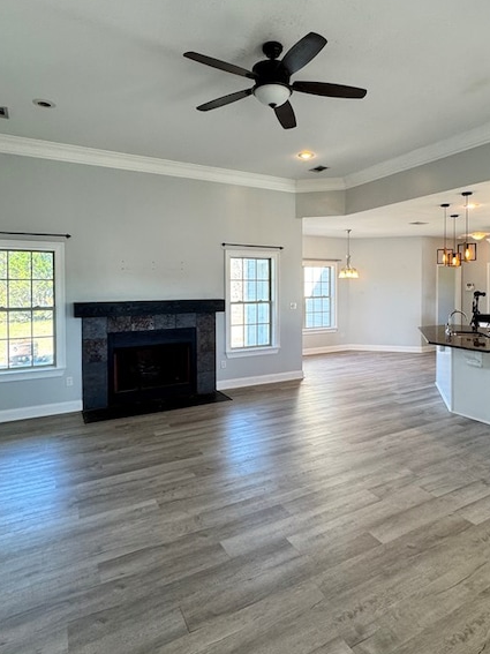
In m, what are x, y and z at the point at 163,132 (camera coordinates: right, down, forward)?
(-0.89, -2.19, 4.43)

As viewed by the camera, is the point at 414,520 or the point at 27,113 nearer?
the point at 414,520

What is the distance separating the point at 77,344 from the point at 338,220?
453 centimetres

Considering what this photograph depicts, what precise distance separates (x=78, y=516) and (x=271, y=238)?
15.0 feet

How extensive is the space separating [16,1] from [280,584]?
3655 millimetres

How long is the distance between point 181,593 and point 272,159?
474 cm

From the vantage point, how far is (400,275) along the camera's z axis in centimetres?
924

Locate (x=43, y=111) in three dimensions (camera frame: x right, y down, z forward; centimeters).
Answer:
(-196, -214, 401)

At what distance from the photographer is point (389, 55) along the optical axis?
2743 millimetres

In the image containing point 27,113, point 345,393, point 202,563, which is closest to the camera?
point 202,563

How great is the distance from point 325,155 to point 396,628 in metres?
4.75

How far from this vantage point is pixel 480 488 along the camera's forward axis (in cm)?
308

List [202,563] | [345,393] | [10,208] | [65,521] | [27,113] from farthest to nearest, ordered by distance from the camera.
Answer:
[345,393], [10,208], [27,113], [65,521], [202,563]

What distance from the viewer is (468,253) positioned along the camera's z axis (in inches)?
217

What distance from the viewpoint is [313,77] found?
3107mm

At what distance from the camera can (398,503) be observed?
2.93 meters

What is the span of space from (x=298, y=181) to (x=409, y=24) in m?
3.98

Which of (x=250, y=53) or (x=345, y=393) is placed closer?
(x=250, y=53)

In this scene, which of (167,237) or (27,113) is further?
(167,237)

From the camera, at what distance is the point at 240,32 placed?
2.55 meters

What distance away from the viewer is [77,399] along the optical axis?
17.7ft

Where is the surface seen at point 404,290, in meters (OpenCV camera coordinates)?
(3.79, -0.91, 9.23)

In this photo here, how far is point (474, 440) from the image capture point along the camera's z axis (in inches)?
157
